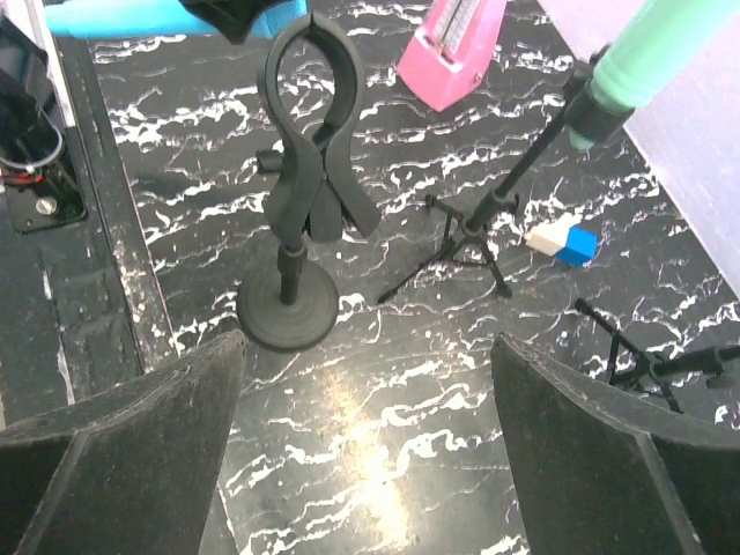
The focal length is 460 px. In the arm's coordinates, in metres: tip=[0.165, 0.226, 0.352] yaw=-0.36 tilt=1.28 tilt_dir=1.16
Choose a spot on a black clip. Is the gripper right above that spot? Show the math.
Black clip: pixel (317, 195)
Where the gripper would land: (305, 434)
Error right in the picture ≈ -0.017 m, ignoring height (the point only appears right of the landing spot because of the viewpoint)
Error up in the picture ≈ 0.079 m
Picture right, in the arm's axes = (cos(yaw), sin(yaw)) = (cos(-0.36), sin(-0.36)) = (0.936, -0.352)
Picture up, in the arm's axes = (-sin(yaw), cos(yaw)) = (0.352, 0.936)
Move = error right × picture right + error up × picture up = -0.017 × (0.936, -0.352) + 0.079 × (0.352, 0.936) = (0.012, 0.080) m
Goal = tip + move = (0.165, 0.226) + (0.012, 0.080) = (0.177, 0.306) m
Length of the move = √(0.012² + 0.080²) = 0.081 m
Lined up (within 0.02 m)? 0.081 ≥ 0.02, so no
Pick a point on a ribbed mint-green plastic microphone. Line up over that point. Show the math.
Ribbed mint-green plastic microphone: pixel (668, 31)
Where the gripper would land: (305, 434)
Error right in the picture ≈ 0.126 m
Error up in the picture ≈ 0.136 m
Picture right, in the arm's axes = (cos(yaw), sin(yaw)) = (cos(-0.36), sin(-0.36)) = (0.936, -0.352)
Picture up, in the arm's axes = (-sin(yaw), cos(yaw)) = (0.352, 0.936)
Move = error right × picture right + error up × picture up = 0.126 × (0.936, -0.352) + 0.136 × (0.352, 0.936) = (0.166, 0.083) m
Goal = tip + move = (0.165, 0.226) + (0.166, 0.083) = (0.331, 0.309) m
Length of the move = √(0.166² + 0.083²) = 0.186 m
Already lined up (within 0.02 m)? 0.186 ≥ 0.02, so no
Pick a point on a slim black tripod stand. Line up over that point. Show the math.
Slim black tripod stand: pixel (708, 361)
Where the gripper would land: (305, 434)
Error right in the picture ≈ 0.340 m
Error up in the picture ≈ 0.054 m
Picture right, in the arm's axes = (cos(yaw), sin(yaw)) = (cos(-0.36), sin(-0.36)) = (0.936, -0.352)
Picture up, in the arm's axes = (-sin(yaw), cos(yaw)) = (0.352, 0.936)
Move = error right × picture right + error up × picture up = 0.340 × (0.936, -0.352) + 0.054 × (0.352, 0.936) = (0.337, -0.069) m
Goal = tip + move = (0.165, 0.226) + (0.337, -0.069) = (0.502, 0.157) m
Length of the move = √(0.337² + (-0.069)²) = 0.344 m
Already lined up (within 0.02 m)? 0.344 ≥ 0.02, so no
